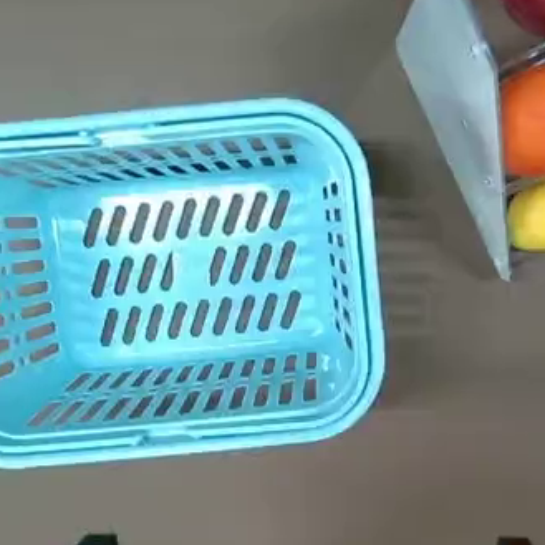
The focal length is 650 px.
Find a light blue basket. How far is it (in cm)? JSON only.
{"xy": [135, 284], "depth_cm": 60.9}
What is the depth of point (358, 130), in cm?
58.8
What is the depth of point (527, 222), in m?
0.552
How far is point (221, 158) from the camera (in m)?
0.511
